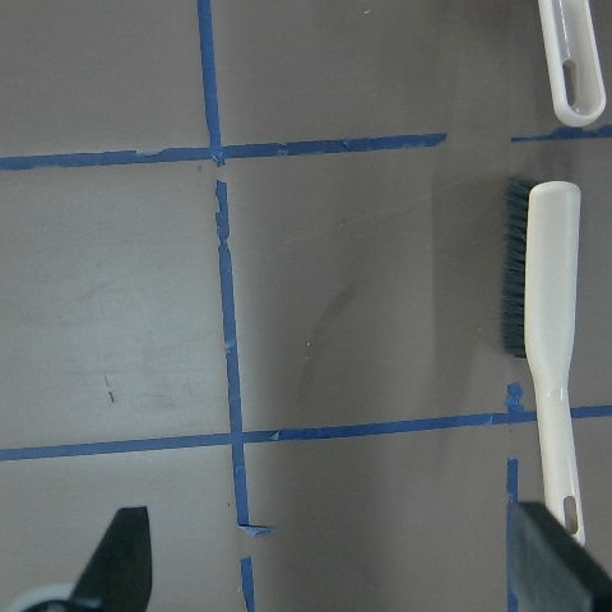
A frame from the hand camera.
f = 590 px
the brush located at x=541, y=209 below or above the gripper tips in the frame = above
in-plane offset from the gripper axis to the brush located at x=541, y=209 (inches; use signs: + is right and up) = 7.0, 3.9
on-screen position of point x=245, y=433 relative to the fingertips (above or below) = above
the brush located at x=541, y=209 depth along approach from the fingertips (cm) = 29.1
